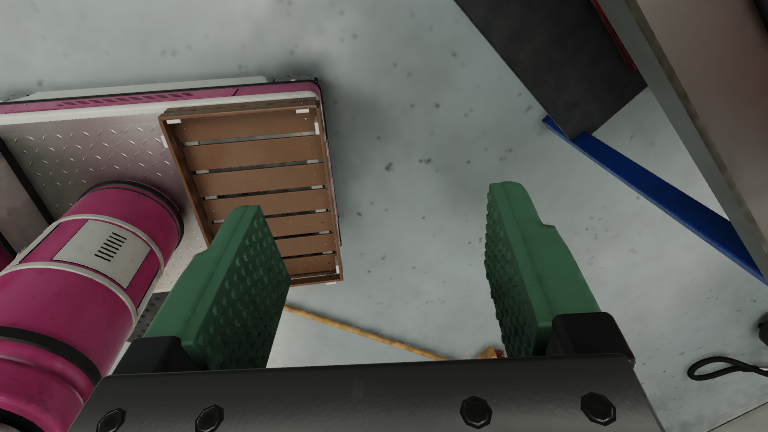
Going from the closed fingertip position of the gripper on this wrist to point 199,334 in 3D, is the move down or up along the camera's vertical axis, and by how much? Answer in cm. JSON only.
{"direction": "down", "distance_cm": 2.0}

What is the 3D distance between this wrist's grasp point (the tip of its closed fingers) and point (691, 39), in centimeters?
28.5

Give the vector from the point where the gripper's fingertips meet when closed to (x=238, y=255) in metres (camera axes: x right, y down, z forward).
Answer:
(-0.040, 0.004, -0.024)

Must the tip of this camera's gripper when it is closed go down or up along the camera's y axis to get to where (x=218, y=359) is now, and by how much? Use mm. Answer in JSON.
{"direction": "down", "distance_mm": 28}

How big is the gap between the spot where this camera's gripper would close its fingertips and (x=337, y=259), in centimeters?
90.8

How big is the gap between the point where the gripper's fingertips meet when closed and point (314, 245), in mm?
932

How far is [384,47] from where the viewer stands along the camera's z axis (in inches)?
40.53

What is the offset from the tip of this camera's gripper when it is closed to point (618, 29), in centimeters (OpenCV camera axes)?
(17.8, -14.8, 14.9)

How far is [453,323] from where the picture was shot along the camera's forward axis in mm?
1720

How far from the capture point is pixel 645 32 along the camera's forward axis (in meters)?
0.26

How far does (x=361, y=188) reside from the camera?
126.4 centimetres

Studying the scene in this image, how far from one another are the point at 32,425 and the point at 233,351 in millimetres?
621

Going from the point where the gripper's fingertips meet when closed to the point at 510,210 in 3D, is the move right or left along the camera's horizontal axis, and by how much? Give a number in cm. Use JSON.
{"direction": "right", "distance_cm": 3.7}

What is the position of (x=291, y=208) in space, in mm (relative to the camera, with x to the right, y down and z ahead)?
(-240, -19, 966)

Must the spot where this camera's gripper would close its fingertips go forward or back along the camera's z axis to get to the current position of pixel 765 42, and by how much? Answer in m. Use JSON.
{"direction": "forward", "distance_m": 0.139}

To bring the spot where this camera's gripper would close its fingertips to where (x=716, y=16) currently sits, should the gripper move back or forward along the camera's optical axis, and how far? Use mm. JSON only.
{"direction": "forward", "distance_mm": 124}

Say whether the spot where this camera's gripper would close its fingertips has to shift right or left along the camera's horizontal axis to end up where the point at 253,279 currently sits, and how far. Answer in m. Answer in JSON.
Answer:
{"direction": "left", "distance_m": 0.038}

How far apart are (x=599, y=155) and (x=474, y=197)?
45.5 cm

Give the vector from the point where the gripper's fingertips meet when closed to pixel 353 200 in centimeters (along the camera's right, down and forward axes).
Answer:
(-10.3, -6.1, 115.5)

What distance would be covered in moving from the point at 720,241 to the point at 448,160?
736 millimetres
